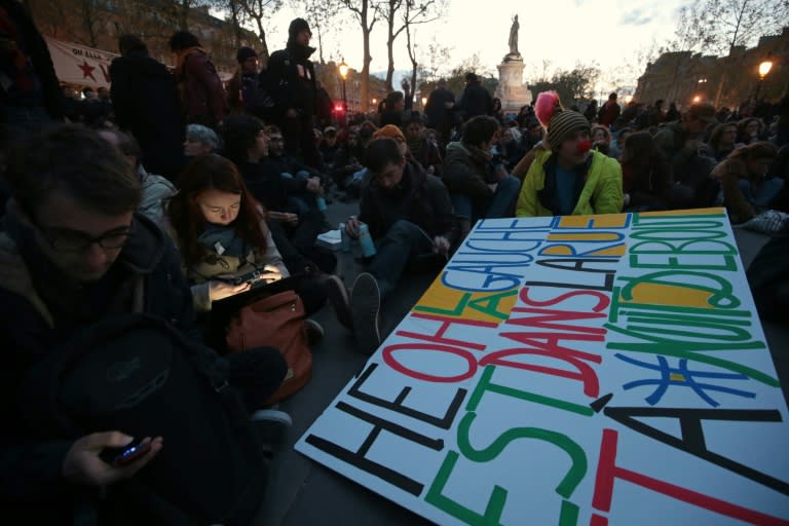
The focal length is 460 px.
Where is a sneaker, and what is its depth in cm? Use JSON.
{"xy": [366, 312], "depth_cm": 144.7}
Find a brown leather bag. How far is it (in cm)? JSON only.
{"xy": [275, 334], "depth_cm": 128.6}
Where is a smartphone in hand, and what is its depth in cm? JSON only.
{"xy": [124, 453], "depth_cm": 73.1}
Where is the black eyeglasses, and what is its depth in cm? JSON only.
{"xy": [84, 239], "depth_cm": 81.3}
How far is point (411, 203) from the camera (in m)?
1.968
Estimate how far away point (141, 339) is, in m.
0.824
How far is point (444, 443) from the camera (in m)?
0.947
